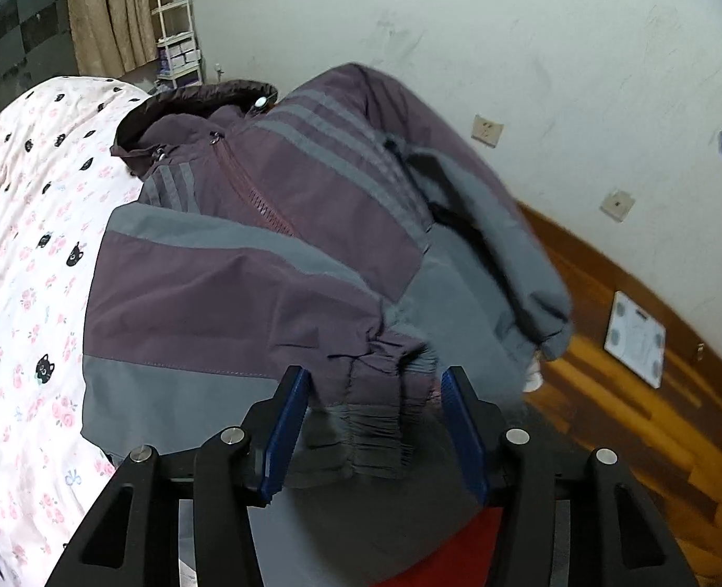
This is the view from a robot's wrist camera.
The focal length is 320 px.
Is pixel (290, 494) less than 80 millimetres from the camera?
No.
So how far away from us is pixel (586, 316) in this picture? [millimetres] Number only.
823
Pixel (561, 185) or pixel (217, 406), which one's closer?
pixel (217, 406)
